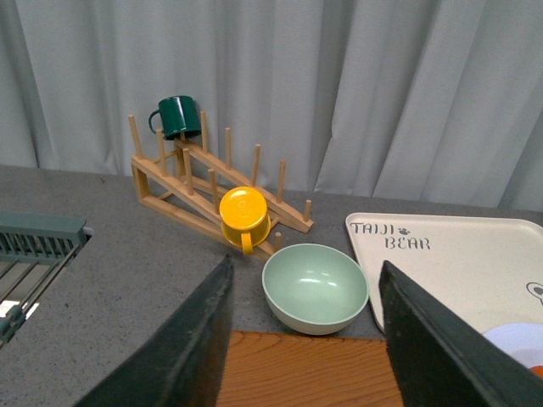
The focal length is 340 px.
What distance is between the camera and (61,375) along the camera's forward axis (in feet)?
1.18

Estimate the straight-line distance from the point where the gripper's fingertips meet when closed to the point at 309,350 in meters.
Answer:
0.33

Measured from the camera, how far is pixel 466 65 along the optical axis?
1.880 feet

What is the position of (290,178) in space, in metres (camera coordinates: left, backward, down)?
(-0.040, -0.701, -0.062)

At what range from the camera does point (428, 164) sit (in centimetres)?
66.9

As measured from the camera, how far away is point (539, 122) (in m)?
0.63

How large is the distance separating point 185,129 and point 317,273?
0.36 meters

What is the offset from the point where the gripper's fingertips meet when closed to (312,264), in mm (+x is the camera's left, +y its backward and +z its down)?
(-50, -386, 63)

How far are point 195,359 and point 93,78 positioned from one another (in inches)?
27.80

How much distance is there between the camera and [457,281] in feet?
1.72

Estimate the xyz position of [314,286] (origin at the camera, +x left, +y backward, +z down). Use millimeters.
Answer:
(-62, -481, 110)

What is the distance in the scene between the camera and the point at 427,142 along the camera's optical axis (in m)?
0.64

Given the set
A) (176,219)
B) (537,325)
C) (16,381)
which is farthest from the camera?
(176,219)

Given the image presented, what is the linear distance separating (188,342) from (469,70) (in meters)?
0.68

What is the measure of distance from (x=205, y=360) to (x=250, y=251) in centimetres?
40.5

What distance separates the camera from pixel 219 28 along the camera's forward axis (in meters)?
0.58

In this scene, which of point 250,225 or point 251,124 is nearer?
point 250,225

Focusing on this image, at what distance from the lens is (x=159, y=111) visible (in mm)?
635

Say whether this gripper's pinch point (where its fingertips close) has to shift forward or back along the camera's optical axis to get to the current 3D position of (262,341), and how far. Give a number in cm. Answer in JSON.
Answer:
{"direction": "forward", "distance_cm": 29.9}

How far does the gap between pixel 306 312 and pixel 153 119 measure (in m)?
0.47

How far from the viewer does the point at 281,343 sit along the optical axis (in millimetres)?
400

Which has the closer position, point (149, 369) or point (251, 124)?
point (149, 369)

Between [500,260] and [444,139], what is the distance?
0.24 meters

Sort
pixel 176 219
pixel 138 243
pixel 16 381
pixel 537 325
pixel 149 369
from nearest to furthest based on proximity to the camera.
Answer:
pixel 149 369 → pixel 16 381 → pixel 537 325 → pixel 138 243 → pixel 176 219

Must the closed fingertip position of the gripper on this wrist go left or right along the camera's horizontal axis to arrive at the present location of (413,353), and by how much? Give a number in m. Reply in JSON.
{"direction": "right", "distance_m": 0.023}

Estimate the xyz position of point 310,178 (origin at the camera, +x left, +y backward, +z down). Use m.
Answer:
(-0.084, -0.712, -0.063)

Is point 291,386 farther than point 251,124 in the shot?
No
